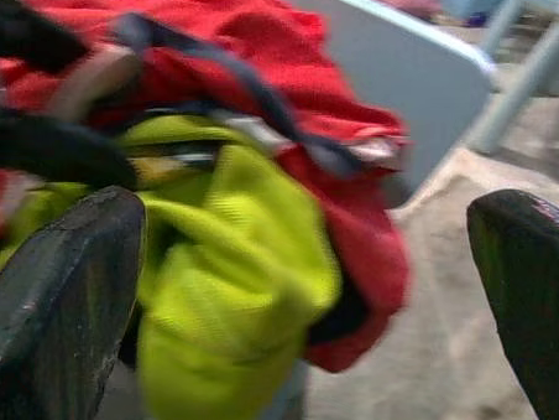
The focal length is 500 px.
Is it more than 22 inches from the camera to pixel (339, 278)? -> no
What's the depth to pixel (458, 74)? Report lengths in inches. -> ~15.5 inches
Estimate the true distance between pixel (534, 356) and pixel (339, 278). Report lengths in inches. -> ~7.6 inches
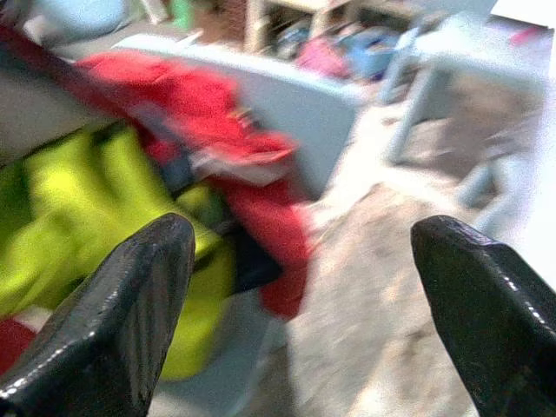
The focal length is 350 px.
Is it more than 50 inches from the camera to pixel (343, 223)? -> no
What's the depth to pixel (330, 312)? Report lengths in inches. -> ~35.2 inches
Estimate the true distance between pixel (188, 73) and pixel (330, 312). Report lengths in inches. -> ~27.6 inches
